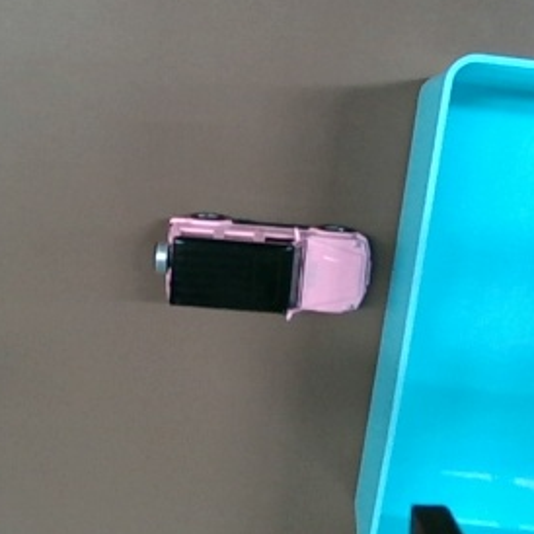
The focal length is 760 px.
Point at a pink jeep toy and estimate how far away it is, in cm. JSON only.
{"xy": [221, 260], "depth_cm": 44.7}
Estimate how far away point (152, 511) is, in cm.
52.9
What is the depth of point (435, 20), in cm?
45.2
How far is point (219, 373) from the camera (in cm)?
50.5
